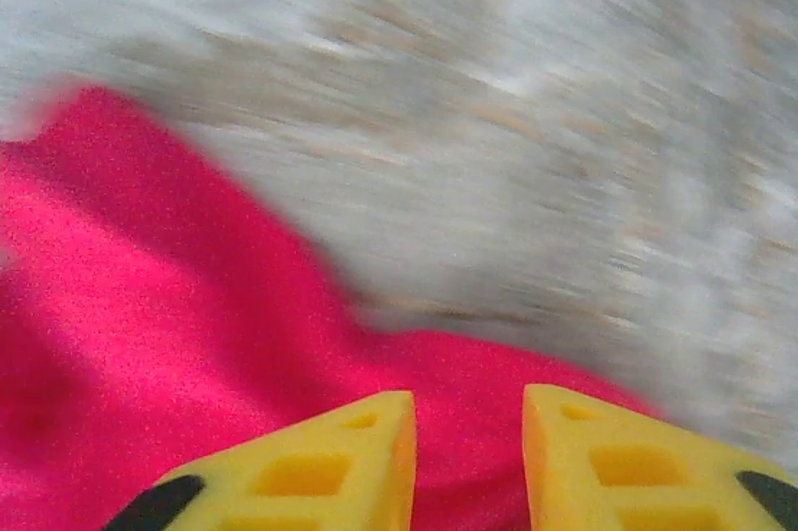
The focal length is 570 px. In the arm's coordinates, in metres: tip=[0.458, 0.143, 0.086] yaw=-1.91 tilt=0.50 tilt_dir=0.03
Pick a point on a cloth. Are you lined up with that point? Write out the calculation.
Cloth: pixel (246, 289)
Spot straight below the gripper: (510, 341)
Offset right in the image: about -0.072 m
Offset up in the image: about 0.014 m
Image right, in the arm's axes = (cos(yaw), sin(yaw)) = (cos(-1.91), sin(-1.91)) = (-0.333, -0.943)
Image up, in the arm's axes = (-sin(yaw), cos(yaw)) = (0.943, -0.333)
Move = offset right * image right + offset up * image up = -0.072 * (-0.333, -0.943) + 0.014 * (0.943, -0.333) = (0.037, 0.063) m
New position = tip + move = (0.458, 0.143) + (0.037, 0.063) = (0.495, 0.206) m
Length of the move = sqrt(0.037^2 + 0.063^2) = 0.073 m
Lined up (within 0.02 m)? 0.073 >= 0.02, so no
